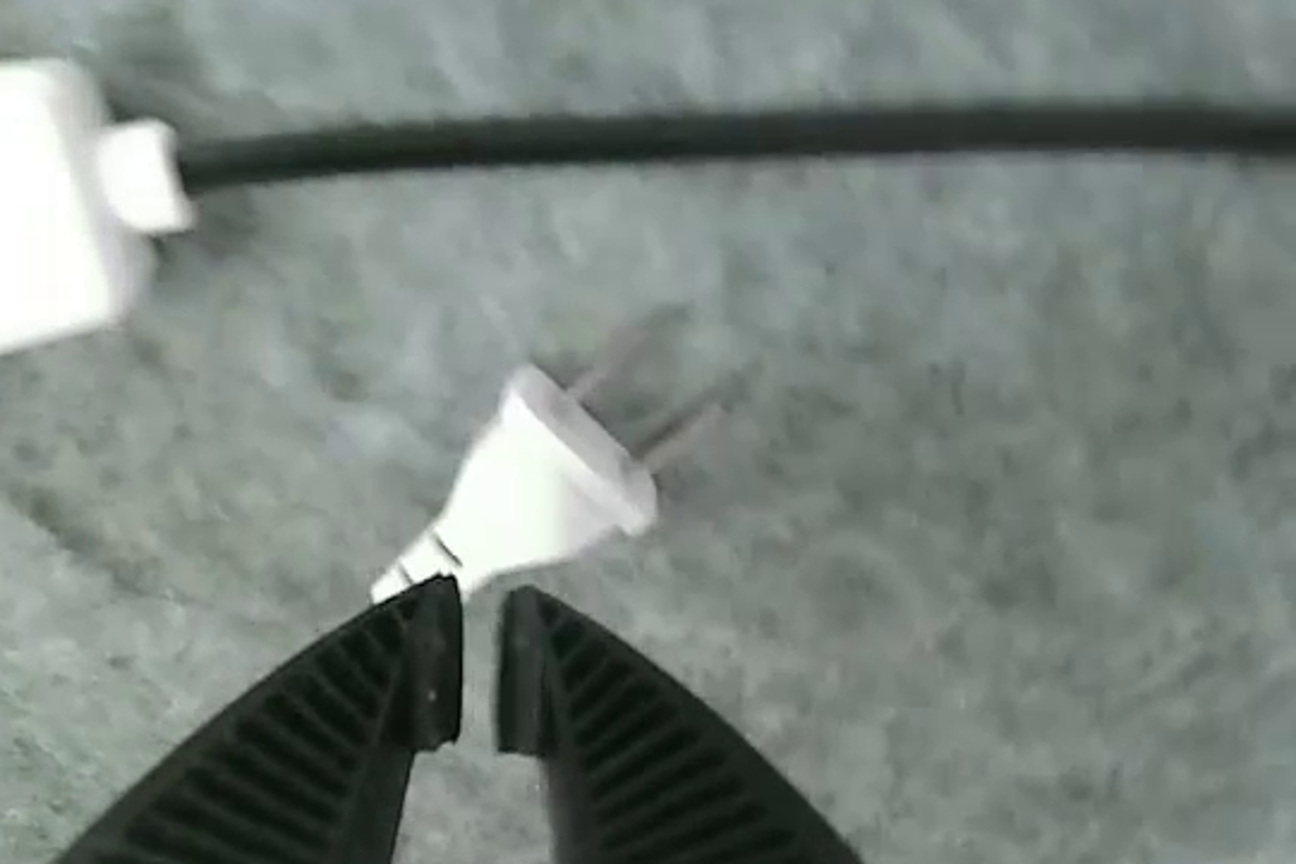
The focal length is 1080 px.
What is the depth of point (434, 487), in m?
0.153
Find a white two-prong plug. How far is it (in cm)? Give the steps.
Location: (547, 487)
Edges: (473, 446), (607, 535)
Size in pixels = √((607 - 473)² + (535 - 446)²) = 161 px
Real size ≈ 2.2 cm
Distance = focal length × real size / size in pixels = 1080 × 2.2 / 161 = 14.8 cm
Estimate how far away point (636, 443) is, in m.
0.148
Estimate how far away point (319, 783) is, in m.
0.095
